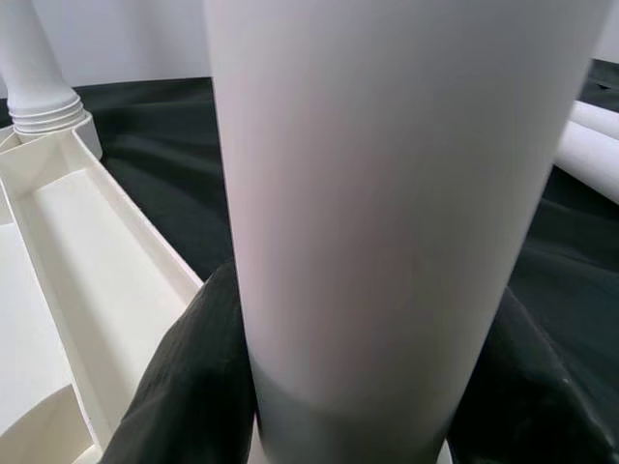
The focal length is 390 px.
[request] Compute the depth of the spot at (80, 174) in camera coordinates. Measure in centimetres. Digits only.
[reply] 36
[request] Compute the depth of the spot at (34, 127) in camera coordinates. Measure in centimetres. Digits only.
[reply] 33
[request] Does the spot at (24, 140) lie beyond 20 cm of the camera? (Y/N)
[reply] Y
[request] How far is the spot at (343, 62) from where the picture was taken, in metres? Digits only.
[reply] 0.04
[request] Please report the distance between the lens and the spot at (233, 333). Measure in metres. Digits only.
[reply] 0.06
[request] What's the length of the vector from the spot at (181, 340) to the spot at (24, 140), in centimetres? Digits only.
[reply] 37
